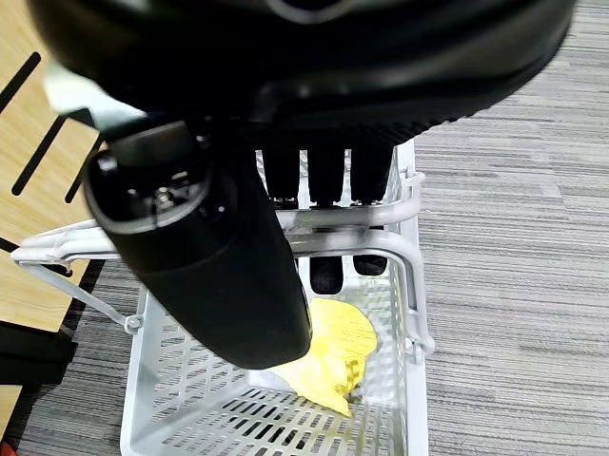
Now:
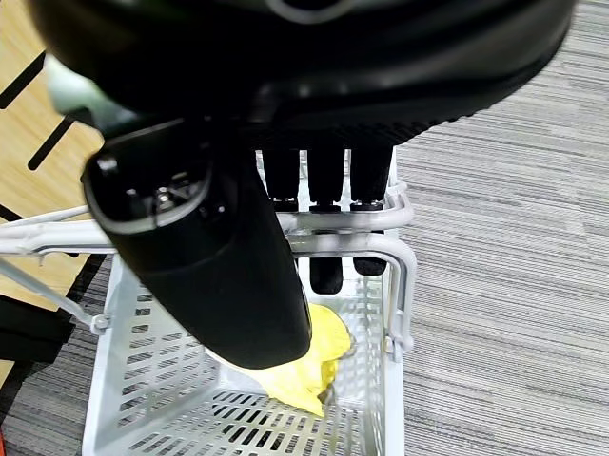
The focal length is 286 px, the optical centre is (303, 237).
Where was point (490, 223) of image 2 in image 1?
[471, 197]
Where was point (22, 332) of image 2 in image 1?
[26, 356]
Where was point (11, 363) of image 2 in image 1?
[19, 387]
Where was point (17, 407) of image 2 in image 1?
[30, 430]
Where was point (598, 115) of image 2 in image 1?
[565, 81]
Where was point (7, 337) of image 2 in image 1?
[11, 362]
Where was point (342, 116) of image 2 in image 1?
on the gripper
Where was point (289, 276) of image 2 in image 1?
on the gripper
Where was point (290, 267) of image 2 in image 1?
on the gripper
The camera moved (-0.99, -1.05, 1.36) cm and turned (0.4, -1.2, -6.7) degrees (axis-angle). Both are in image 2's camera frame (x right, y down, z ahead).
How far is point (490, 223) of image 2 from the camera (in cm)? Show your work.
In image 1: (471, 197)
Lens distortion: small
With the camera's turn undone = (471, 197) rotated by (-0.4, 1.2, 6.7) degrees = (482, 219)
Disparity in x = 482 − 490 = -8 px, too small to triangulate
Depth by eye ≈ 70.1 cm
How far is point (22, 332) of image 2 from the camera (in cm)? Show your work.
In image 1: (26, 356)
Lens distortion: small
With the camera's turn undone = (26, 356) rotated by (-0.4, 1.2, 6.7) degrees = (25, 324)
Disparity in y = 324 − 332 = -8 px, too small to triangulate
Depth by eye ≈ 49.9 cm
